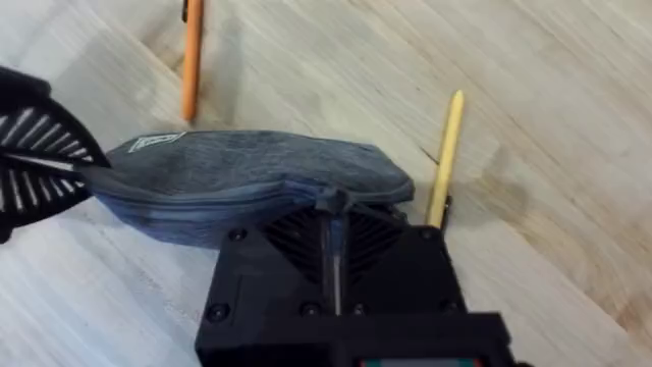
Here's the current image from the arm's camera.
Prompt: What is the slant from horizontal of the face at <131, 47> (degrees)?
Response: 0°.

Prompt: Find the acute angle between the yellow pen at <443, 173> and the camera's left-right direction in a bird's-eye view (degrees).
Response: 79°.

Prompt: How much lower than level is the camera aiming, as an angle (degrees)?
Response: 86°.

